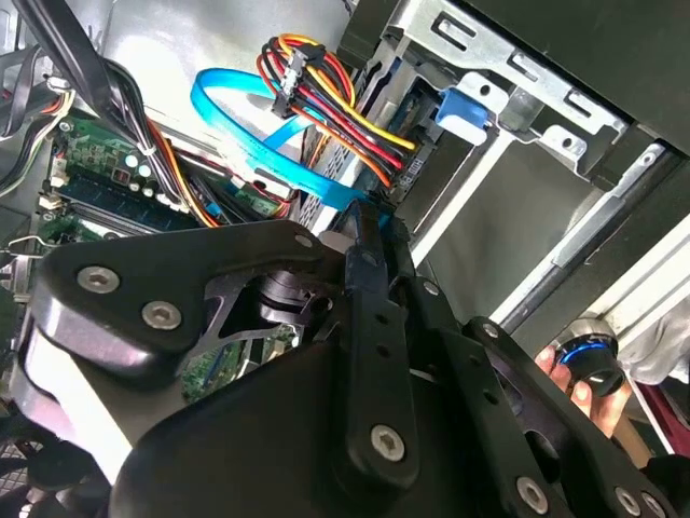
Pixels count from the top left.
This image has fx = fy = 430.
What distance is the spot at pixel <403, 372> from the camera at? It's 7.8 centimetres away.
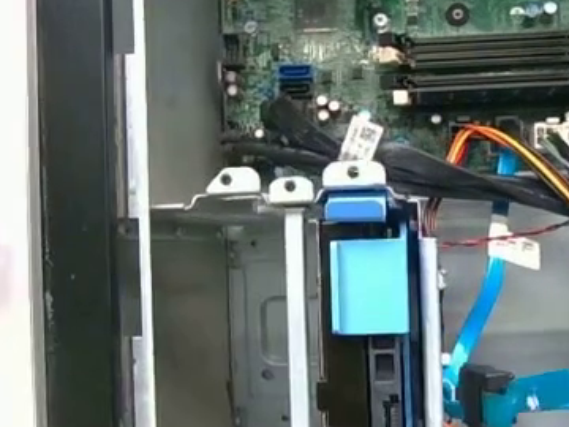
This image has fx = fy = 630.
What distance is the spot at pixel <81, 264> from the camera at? It's 17.0 centimetres away.
